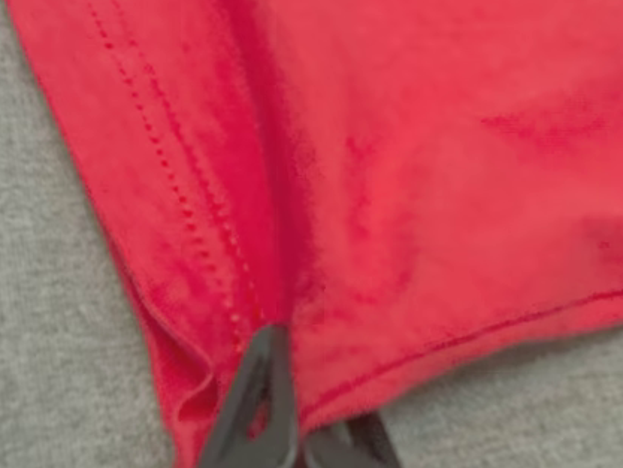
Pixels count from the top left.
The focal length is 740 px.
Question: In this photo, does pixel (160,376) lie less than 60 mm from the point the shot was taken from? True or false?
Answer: false

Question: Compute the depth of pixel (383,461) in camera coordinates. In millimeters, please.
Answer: 77 mm

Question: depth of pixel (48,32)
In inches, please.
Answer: 4.6 in

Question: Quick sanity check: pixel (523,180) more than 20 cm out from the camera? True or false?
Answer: false

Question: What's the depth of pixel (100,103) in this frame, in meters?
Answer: 0.111 m

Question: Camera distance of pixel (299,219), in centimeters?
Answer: 10.4 cm

